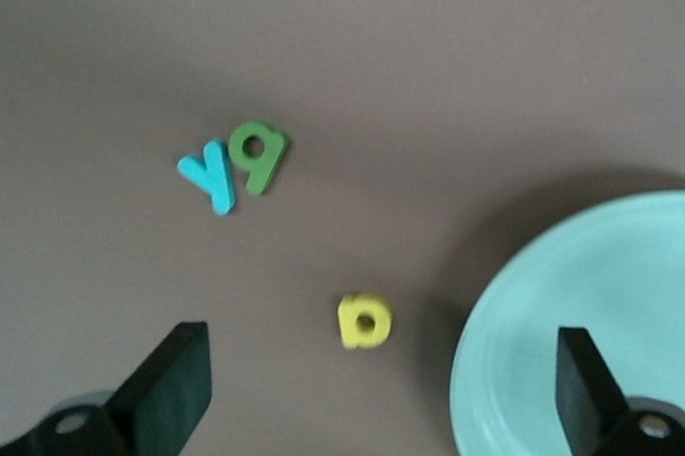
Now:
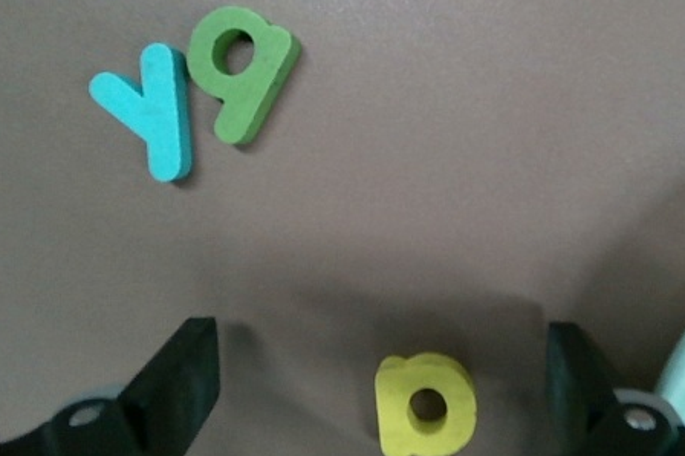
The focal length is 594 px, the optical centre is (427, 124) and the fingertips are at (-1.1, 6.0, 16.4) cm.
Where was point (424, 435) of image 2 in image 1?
[364, 336]
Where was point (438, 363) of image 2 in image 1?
[370, 298]
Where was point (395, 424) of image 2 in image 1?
[349, 330]
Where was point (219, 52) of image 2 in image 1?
[246, 147]
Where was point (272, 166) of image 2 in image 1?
[278, 202]
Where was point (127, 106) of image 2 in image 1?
[198, 175]
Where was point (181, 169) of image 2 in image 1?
[230, 207]
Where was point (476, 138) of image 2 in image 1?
[391, 183]
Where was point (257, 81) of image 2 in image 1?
[267, 162]
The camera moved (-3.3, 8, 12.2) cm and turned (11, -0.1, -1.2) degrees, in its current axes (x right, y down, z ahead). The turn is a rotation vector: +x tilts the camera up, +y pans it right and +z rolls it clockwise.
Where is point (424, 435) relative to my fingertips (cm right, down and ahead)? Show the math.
Match in image 1: (364, 336)
Lens distortion: small
With the camera's turn undone = (364, 336) rotated by (-11, 0.1, 1.2) degrees = (353, 474)
Parallax in x = 353 − 424 = -71 px
Pixels from centre = 353 − 427 = -74 px
Depth = (focal length × move right − pixels from centre × move ahead) ÷ parallax = (594 × (-3.3) − (-74) × 12.2) ÷ (-71) = (-1960.2 − (-902.8)) ÷ (-71) = -1057.4 ÷ (-71) = 14.9 cm
Right of the camera = (x − centre x) × depth ÷ focal length = (424 − 427) × 14.9 ÷ 594 = -0.1 cm
Down from the camera = (y − centre y) × depth ÷ focal length = (435 − 124) × 14.9 ÷ 594 = 7.8 cm
From the fingertips = (right, down, depth) − fingertips = (-0.1, 7.8, 14.9) − (-1.1, 6.0, 16.4) = (1.0, 1.8, -1.5) cm
Is that point where the fingertips would close? maybe
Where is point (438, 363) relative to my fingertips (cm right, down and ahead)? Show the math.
Match in image 1: (370, 298)
Lens distortion: small
With the camera's turn undone = (370, 298) rotated by (-11, 0.1, 1.2) degrees = (361, 430)
Parallax in x = 361 − 438 = -77 px
Pixels from centre = 361 − 427 = -66 px
Depth = (focal length × move right − pixels from centre × move ahead) ÷ parallax = (594 × (-3.3) − (-66) × 12.2) ÷ (-77) = (-1960.2 − (-805.2)) ÷ (-77) = -1155 ÷ (-77) = 15.0 cm
Right of the camera = (x − centre x) × depth ÷ focal length = (438 − 427) × 15.0 ÷ 594 = 0.3 cm
Down from the camera = (y − centre y) × depth ÷ focal length = (363 − 124) × 15.0 ÷ 594 = 6.0 cm
From the fingertips = (right, down, depth) − fingertips = (0.3, 6.0, 15.0) − (-1.1, 6.0, 16.4) = (1.4, 0.0, -1.4) cm
Is that point where the fingertips would close? yes
